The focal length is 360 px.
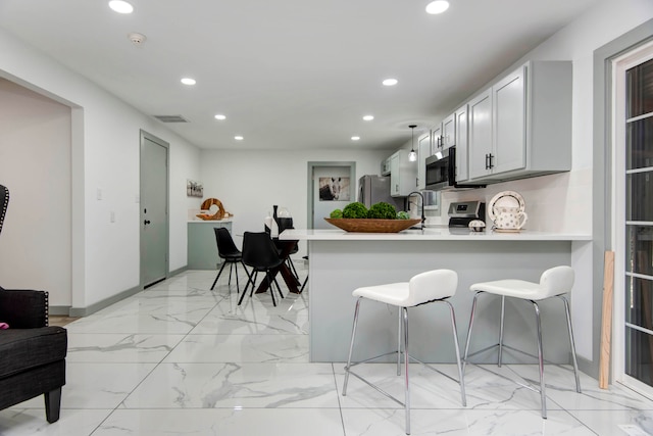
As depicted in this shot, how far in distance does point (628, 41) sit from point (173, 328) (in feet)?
12.3

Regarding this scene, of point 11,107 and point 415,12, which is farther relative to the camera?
point 11,107

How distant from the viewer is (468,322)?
2406 mm

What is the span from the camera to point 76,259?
3.49 meters

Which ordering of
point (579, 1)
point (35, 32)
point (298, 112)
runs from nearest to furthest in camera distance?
point (579, 1), point (35, 32), point (298, 112)

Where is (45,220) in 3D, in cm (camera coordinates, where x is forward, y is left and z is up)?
(353, 278, -2)

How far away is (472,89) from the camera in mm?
3725

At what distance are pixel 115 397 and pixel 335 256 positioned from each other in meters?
1.47

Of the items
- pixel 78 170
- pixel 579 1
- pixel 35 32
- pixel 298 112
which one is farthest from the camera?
pixel 298 112

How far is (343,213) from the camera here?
2443 millimetres

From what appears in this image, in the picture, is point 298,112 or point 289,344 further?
point 298,112

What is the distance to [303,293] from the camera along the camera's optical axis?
15.2 ft

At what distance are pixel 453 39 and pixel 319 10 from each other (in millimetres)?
1060

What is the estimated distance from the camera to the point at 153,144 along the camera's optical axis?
200 inches

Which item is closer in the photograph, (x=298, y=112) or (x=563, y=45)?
(x=563, y=45)

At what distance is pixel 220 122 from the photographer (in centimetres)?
507

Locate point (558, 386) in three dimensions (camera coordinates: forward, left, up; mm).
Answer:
(2092, -1361, -987)

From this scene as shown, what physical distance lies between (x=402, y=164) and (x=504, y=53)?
258 centimetres

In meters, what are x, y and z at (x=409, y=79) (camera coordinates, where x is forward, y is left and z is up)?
(3.46, -0.81, 1.34)

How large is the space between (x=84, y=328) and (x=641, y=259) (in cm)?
412

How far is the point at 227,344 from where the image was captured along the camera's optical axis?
276cm

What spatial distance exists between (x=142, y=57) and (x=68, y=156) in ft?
4.37

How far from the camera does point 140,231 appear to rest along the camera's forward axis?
4605mm
